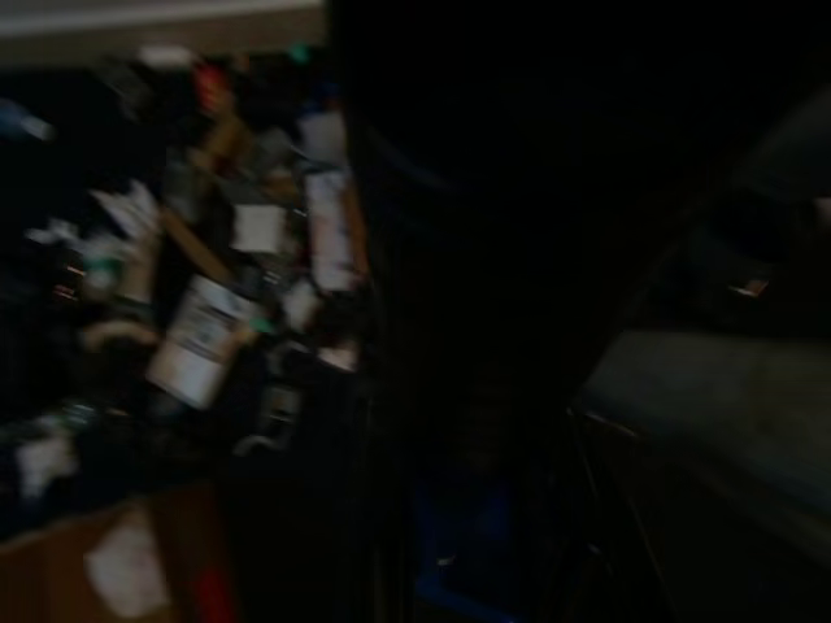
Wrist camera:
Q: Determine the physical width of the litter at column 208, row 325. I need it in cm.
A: About 9.6 centimetres
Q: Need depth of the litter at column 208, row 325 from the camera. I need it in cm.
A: About 70.5 centimetres
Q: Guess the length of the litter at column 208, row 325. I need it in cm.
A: About 16.0 centimetres
